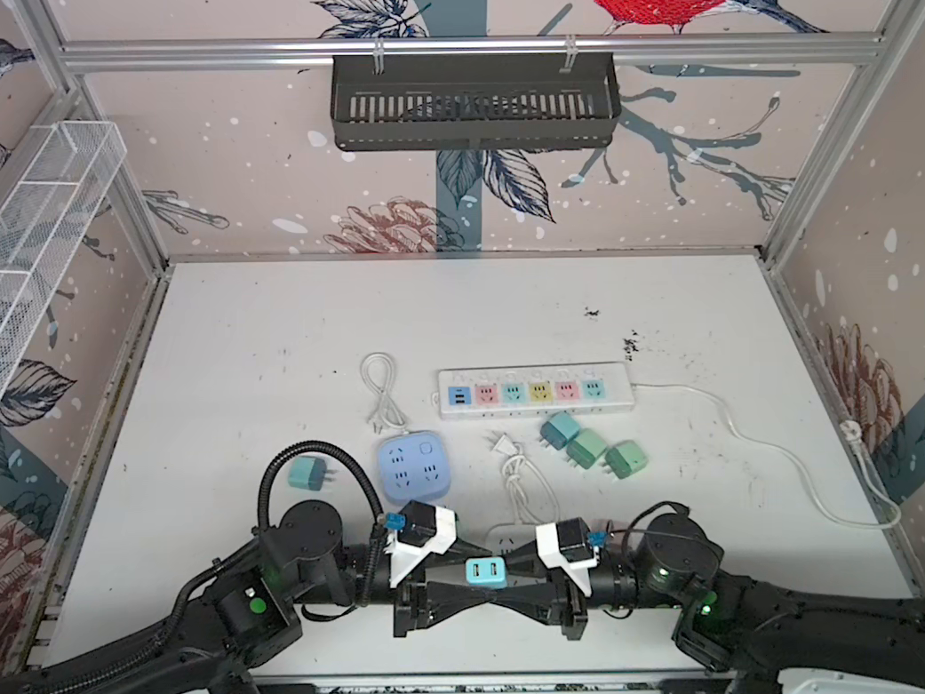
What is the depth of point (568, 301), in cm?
116.1
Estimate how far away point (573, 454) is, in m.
0.953
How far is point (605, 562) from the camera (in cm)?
66.1
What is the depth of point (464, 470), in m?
0.954
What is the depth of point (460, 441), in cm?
98.3
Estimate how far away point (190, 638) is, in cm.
55.1
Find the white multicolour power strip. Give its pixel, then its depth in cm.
(538, 391), 100.6 cm
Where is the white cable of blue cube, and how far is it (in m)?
(378, 369), 1.065 m
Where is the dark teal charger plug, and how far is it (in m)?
(562, 427), 0.969 m
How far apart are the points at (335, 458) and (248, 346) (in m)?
0.573
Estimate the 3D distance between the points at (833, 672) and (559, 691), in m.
0.332
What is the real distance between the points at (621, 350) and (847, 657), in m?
0.608
